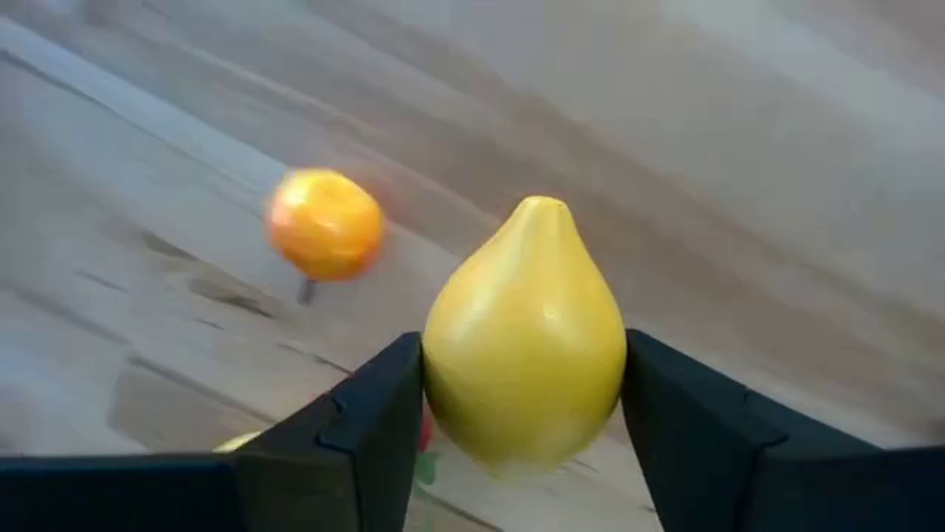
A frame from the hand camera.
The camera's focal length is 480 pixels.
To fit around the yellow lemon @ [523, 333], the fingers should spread 45 millimeters.
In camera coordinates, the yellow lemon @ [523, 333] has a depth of 86 millimeters.
